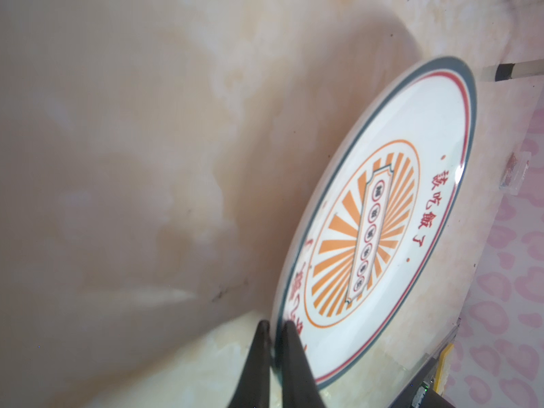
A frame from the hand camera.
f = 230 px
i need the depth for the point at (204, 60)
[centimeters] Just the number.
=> 7
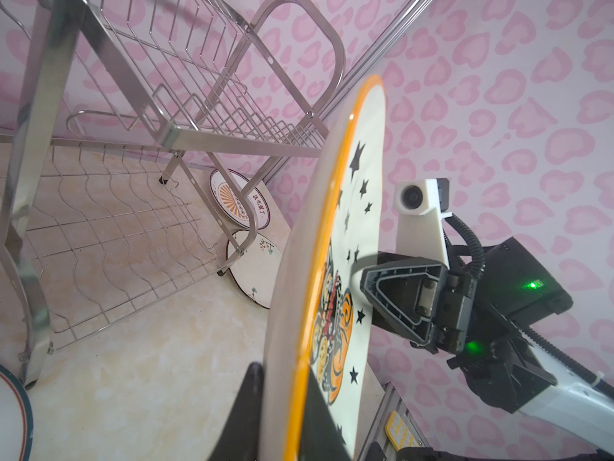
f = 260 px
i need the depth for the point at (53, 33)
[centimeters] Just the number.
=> 10
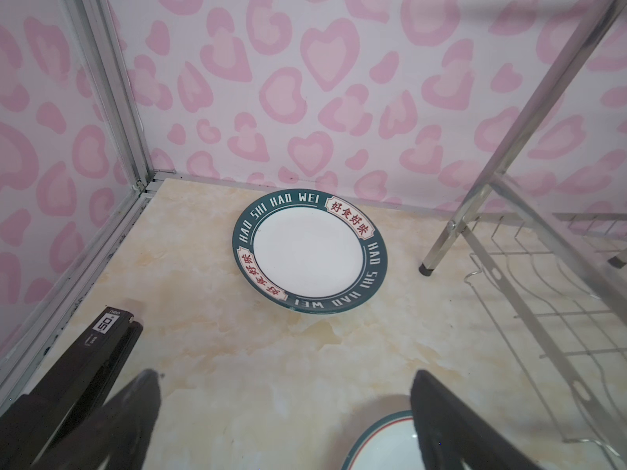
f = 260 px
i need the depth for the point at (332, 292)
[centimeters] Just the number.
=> 32
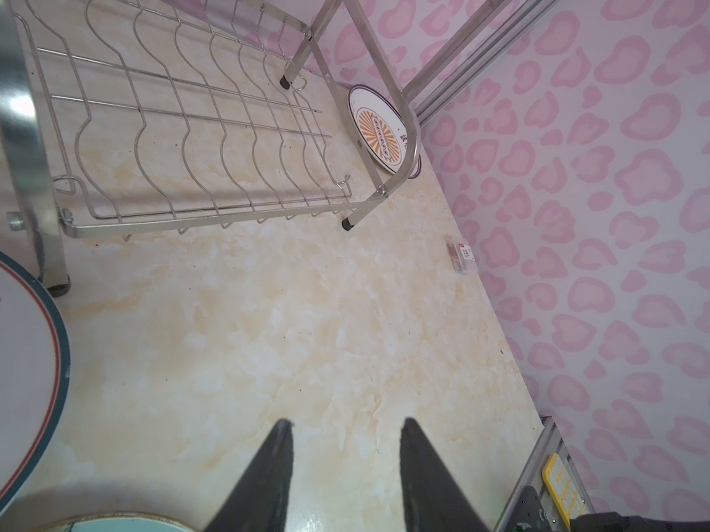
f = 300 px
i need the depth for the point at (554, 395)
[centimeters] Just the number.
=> 66
